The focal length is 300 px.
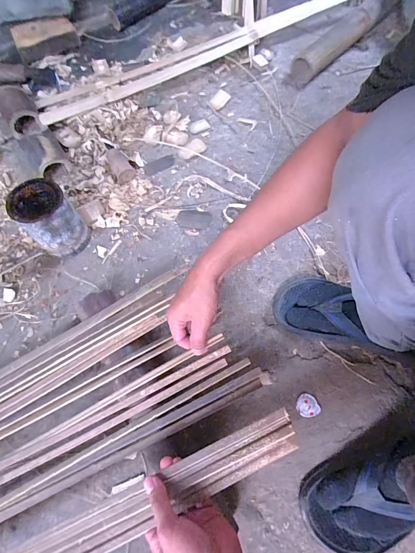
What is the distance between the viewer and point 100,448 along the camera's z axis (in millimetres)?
452

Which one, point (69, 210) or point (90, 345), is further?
point (69, 210)

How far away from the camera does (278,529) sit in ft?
1.52

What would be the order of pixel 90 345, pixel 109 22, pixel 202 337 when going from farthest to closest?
pixel 109 22 → pixel 90 345 → pixel 202 337

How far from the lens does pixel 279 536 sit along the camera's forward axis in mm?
460

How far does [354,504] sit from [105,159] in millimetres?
809

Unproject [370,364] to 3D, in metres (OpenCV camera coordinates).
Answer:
(0.294, 0.160, 0.547)

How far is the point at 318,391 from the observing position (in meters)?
0.53

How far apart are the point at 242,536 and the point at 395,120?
0.57m

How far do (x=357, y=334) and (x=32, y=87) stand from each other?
1.02 meters

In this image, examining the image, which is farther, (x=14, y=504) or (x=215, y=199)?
(x=215, y=199)

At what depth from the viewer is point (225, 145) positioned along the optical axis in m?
0.75

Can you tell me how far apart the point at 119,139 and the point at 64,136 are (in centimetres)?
14.2

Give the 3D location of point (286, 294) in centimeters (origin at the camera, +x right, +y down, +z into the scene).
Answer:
(15.2, 3.5, 58.3)

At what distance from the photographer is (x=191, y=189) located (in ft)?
2.31

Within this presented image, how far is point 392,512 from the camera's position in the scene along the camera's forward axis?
0.43m

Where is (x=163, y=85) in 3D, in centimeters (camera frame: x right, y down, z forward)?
(-12.1, -53.2, 83.8)

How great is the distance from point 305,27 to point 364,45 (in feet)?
0.62

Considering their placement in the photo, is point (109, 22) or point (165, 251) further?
point (109, 22)

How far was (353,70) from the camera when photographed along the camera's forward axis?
0.86 m

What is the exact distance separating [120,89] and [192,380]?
76.4 cm

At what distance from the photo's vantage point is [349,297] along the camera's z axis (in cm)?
53.2

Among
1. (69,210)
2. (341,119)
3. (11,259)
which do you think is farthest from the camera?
(11,259)
